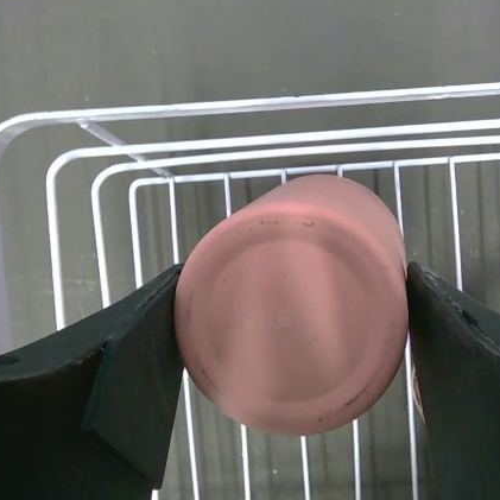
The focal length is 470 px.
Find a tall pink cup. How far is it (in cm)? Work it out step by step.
Location: (293, 315)
Endpoints: (176, 305), (405, 305)
Size in the image = 405 - 176 = 229 px
Real size ≈ 5.8 cm
Depth = focal length * real size / size in the image = 470 * 5.8 / 229 = 11.9 cm
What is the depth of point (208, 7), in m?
0.256
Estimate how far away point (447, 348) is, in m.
0.099
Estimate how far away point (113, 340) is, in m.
0.087
